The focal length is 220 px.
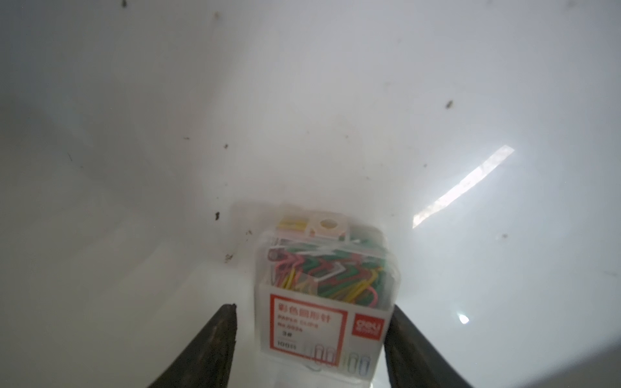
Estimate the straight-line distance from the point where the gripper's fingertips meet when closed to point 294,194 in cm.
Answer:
5.0

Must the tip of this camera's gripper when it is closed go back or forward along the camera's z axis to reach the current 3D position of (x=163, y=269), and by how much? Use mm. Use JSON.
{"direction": "forward", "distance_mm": 28}

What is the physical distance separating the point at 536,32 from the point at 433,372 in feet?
0.33

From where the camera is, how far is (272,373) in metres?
0.13

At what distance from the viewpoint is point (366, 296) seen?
0.259ft

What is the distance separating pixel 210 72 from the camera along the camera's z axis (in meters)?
0.09

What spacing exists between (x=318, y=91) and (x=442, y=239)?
76 millimetres

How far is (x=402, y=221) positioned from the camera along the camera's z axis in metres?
0.09

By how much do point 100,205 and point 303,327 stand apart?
12.5 centimetres

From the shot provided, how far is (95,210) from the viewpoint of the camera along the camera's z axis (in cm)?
12.1

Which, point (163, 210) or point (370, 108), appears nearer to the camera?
point (370, 108)

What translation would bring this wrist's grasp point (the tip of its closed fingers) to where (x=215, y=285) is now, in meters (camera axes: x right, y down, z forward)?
(-0.051, -0.003, 0.025)

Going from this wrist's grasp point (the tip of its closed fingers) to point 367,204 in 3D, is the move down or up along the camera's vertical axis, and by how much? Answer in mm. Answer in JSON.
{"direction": "up", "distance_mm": 46}

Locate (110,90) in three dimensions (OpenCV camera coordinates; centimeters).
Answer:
(-8.9, -4.3, 9.8)

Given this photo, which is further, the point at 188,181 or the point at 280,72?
the point at 188,181

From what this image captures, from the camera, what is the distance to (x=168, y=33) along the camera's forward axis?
0.09 meters

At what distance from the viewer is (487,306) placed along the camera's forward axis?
0.317ft

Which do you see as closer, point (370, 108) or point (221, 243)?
point (370, 108)

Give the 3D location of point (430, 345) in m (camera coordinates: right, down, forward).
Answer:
(0.040, 0.046, 0.071)

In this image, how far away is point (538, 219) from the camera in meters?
0.08

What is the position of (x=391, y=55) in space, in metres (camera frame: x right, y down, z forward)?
(0.029, -0.045, 0.076)

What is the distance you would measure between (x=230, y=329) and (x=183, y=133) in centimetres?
8.1

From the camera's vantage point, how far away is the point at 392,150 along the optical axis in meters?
0.08

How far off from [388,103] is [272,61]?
0.05 meters

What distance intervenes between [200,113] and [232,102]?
0.01 m
